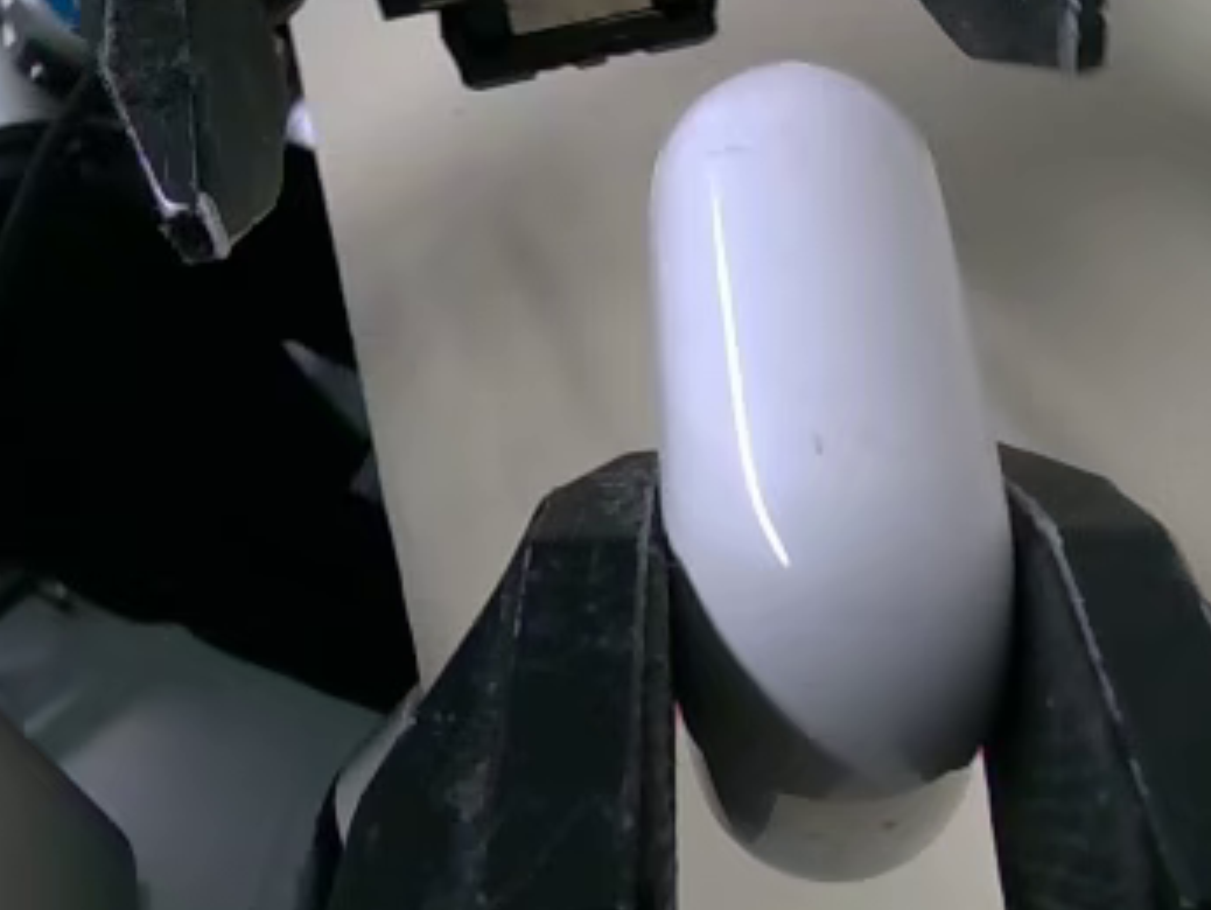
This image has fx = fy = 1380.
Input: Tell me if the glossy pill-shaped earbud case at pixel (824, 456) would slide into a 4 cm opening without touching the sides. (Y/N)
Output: Y.
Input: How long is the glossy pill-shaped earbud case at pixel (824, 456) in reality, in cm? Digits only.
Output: 5.3
